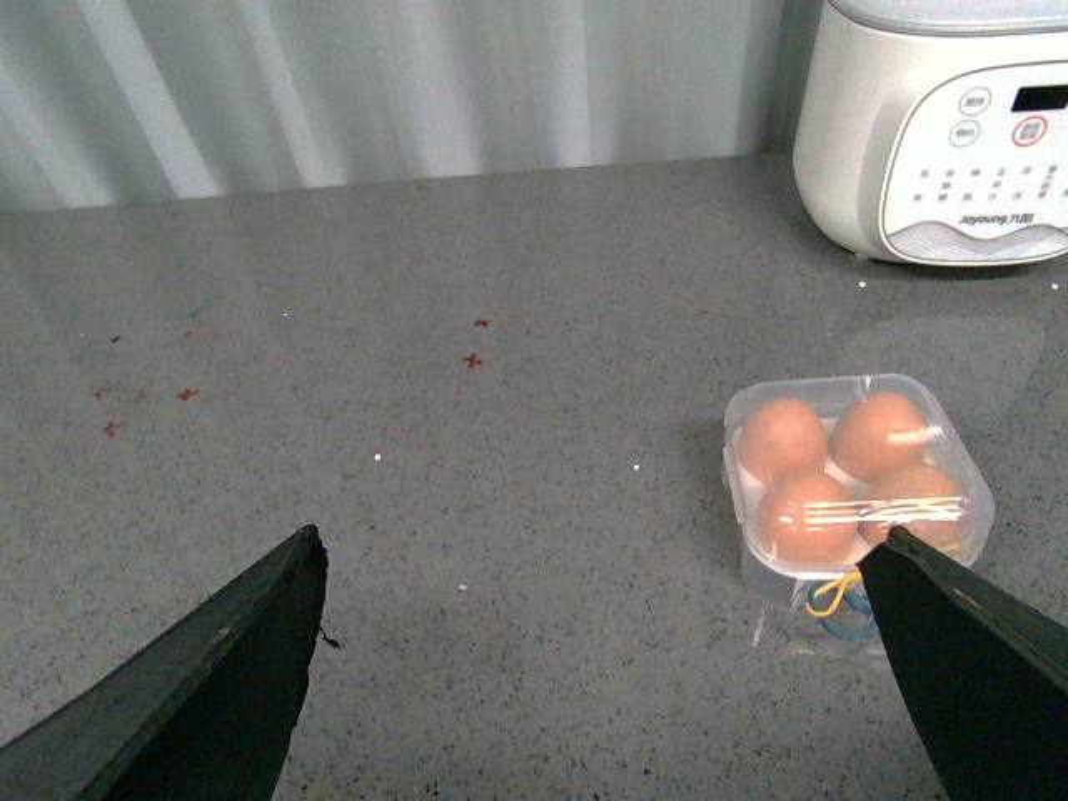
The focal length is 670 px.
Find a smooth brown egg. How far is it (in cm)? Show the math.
Pixel: (806, 516)
Endpoints: (758, 518), (856, 518)
Apparent span = 856 - 758 = 98 px
Real span ≈ 3.9 cm
Distance = focal length * real span / apparent span = 670 * 3.9 / 98 = 26.7 cm
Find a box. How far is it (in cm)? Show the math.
Pixel: (780, 579)
Endpoints: (735, 505), (964, 450)
Apparent span = sqrt((964 - 735)^2 + (505 - 450)^2) = 236 px
Real span ≈ 9.9 cm
Distance = focal length * real span / apparent span = 670 * 9.9 / 236 = 28.1 cm
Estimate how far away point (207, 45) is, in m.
0.658
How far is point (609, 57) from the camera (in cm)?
65.8
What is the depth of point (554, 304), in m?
0.523
